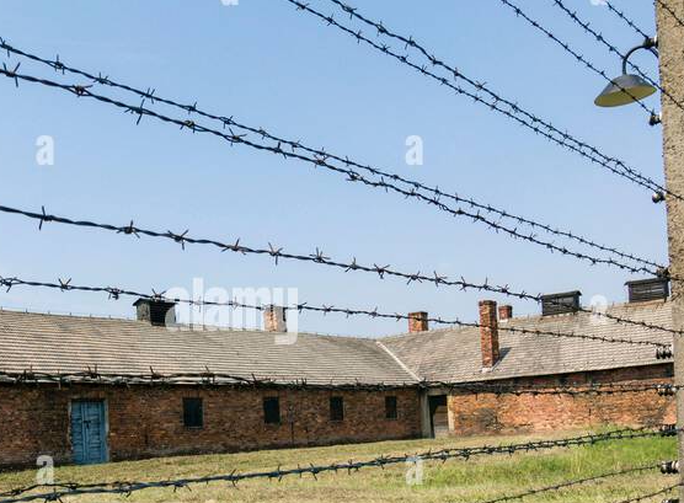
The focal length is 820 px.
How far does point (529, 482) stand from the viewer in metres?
13.6

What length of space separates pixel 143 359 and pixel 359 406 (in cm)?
938

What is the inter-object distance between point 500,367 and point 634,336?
5117 mm

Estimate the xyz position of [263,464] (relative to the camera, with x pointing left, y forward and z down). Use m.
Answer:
(1.99, 20.29, 5.42)

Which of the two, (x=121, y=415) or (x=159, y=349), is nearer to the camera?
(x=121, y=415)

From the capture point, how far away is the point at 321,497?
1293 cm

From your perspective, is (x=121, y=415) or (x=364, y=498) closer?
(x=364, y=498)

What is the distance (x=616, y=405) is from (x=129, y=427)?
58.6ft

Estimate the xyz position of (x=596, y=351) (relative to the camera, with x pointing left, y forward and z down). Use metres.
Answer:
(-9.23, 31.71, 3.86)

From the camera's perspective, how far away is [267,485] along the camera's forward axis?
1592cm

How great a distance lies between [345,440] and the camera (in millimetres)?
30640

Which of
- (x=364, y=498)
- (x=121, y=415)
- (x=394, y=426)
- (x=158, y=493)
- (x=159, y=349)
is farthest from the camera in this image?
(x=394, y=426)

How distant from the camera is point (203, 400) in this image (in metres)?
25.3

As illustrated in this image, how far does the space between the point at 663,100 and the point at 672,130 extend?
0.56ft

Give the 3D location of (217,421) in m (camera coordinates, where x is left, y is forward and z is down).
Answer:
(4.00, 25.51, 5.44)

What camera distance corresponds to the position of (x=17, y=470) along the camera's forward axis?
20.0m

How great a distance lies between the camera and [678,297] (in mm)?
4507

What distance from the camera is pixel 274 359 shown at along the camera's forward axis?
103 ft

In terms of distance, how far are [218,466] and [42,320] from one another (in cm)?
859

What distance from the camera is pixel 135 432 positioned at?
23.3 m

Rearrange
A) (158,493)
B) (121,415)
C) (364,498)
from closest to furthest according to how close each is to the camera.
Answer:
(364,498) → (158,493) → (121,415)

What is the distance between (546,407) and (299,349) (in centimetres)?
975

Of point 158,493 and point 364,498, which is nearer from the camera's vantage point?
point 364,498
